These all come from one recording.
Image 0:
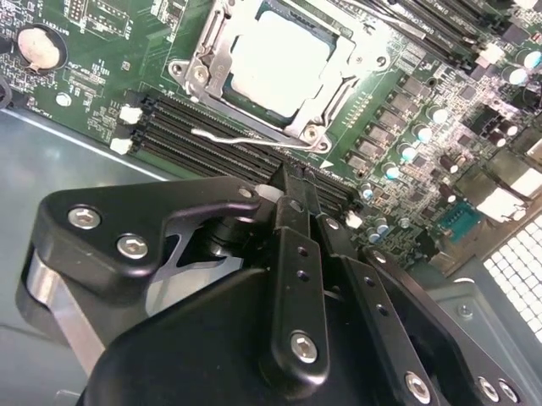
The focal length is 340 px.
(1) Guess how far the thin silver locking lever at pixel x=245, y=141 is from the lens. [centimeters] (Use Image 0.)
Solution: 20.0
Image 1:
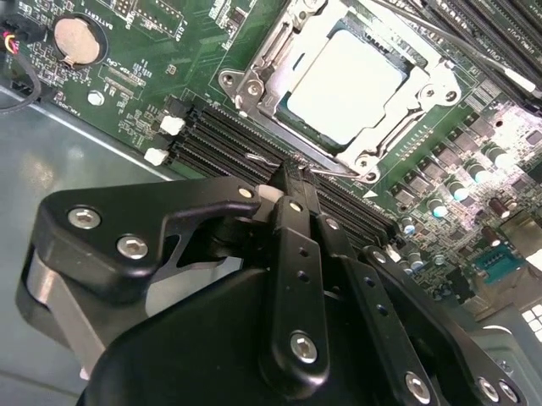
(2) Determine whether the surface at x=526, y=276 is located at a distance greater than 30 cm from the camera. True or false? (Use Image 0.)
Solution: False.
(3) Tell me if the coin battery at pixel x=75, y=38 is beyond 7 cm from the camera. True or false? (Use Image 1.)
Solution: True.
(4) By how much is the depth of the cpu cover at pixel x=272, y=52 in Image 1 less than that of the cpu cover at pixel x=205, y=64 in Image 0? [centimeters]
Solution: 2.5
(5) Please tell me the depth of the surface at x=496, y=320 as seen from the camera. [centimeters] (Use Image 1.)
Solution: 20.6
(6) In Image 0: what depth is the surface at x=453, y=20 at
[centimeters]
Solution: 16.4
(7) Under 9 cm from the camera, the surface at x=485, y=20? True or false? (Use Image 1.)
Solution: False.
